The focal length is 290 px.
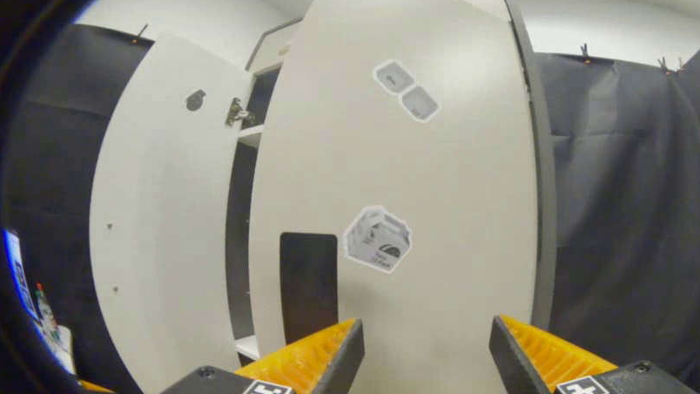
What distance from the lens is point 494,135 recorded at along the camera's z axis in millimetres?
247

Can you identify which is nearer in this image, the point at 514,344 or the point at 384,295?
the point at 514,344

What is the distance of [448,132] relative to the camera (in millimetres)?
259

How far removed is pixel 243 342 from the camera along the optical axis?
17.89 inches

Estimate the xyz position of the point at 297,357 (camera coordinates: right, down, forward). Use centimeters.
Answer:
(-2.8, 7.9, 10.4)

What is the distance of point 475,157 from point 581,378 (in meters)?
0.236

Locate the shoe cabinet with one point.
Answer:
(255,145)

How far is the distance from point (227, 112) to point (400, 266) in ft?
1.437

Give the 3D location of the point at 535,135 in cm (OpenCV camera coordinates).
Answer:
(18.8, -7.7, 23.6)

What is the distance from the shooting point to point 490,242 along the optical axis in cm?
23.1

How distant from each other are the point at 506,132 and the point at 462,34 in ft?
0.551

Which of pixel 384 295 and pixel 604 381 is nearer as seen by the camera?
pixel 604 381

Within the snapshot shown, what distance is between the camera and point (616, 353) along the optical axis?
0.400 m

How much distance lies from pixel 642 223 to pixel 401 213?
2.528ft

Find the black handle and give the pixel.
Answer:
(308,284)

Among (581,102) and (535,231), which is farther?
(581,102)

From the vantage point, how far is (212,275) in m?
0.436

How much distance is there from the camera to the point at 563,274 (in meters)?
0.548

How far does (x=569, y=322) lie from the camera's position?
51.2 cm
